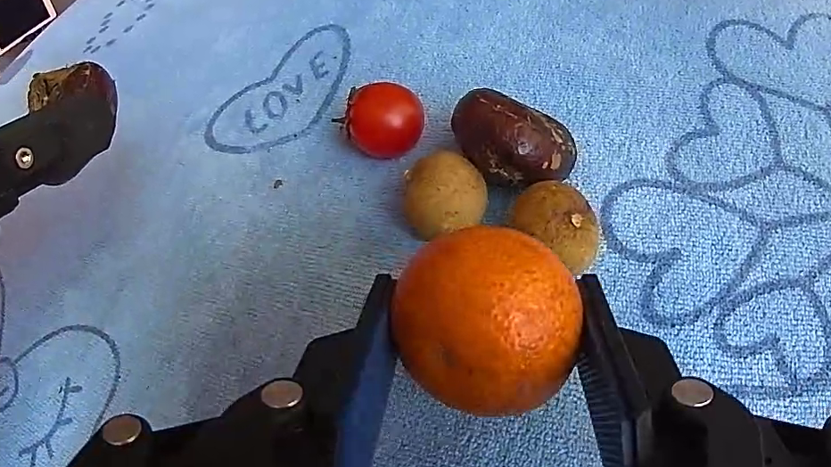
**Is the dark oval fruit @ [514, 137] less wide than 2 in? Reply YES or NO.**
YES

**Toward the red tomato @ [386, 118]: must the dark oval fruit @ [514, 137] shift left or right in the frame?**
left

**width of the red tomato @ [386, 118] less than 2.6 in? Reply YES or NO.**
YES

